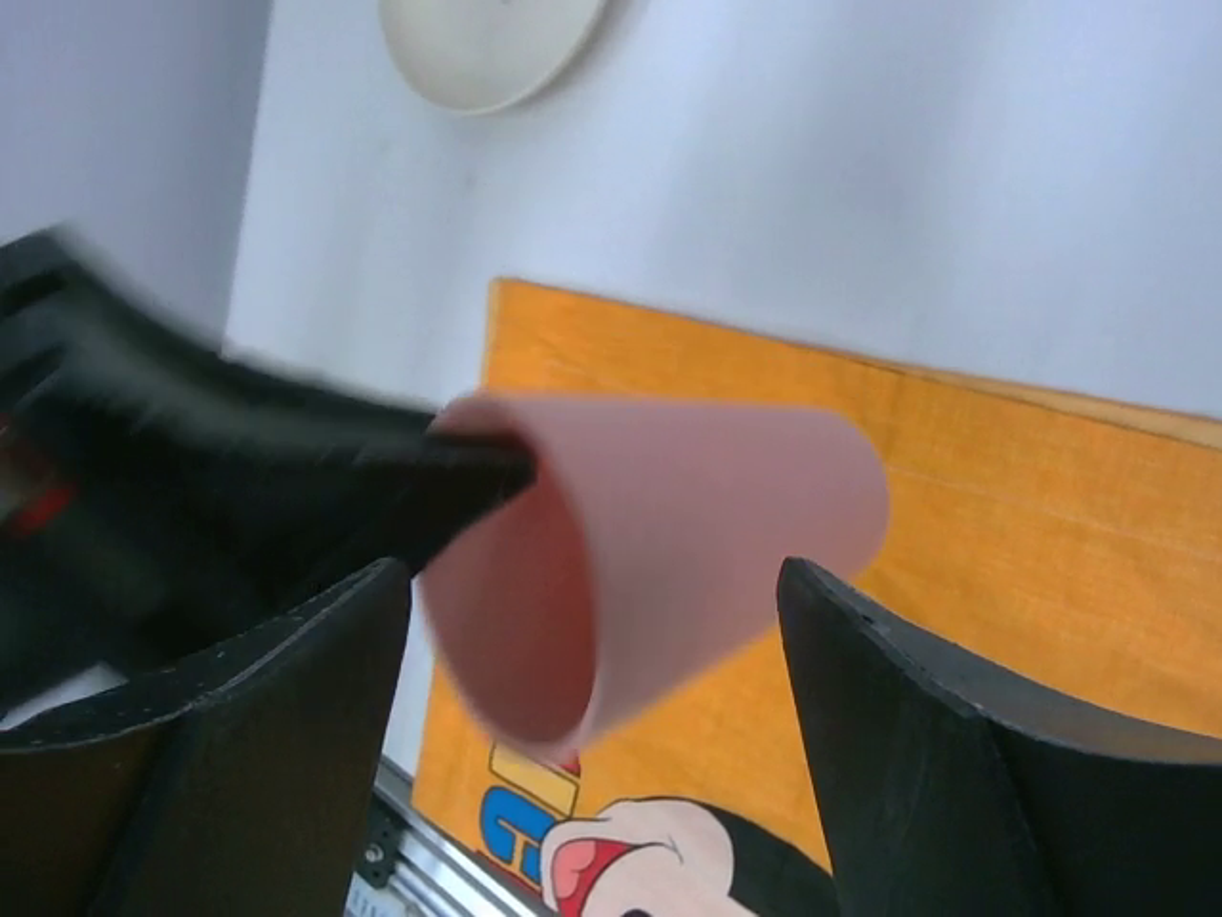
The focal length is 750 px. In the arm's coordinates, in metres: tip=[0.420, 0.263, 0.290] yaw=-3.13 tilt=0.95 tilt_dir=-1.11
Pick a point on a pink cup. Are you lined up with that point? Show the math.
Pink cup: pixel (621, 574)
Spot straight below the gripper: (627, 556)
Offset right in the picture: about 0.000 m
Offset up in the picture: about -0.003 m
Picture right, in the arm's axes = (cos(yaw), sin(yaw)) = (cos(-3.13), sin(-3.13)) = (-1.000, -0.012)
Picture up, in the arm's axes = (-sin(yaw), cos(yaw)) = (0.012, -1.000)
Move = offset right * picture right + offset up * picture up = 0.000 * (-1.000, -0.012) + (-0.003) * (0.012, -1.000) = (0.000, 0.003) m
Target = tip + move = (0.420, 0.263) + (0.000, 0.003) = (0.420, 0.266) m
Length of the move = sqrt(0.000^2 + 0.003^2) = 0.003 m
Lined up (within 0.02 m)? 0.003 < 0.02, so yes
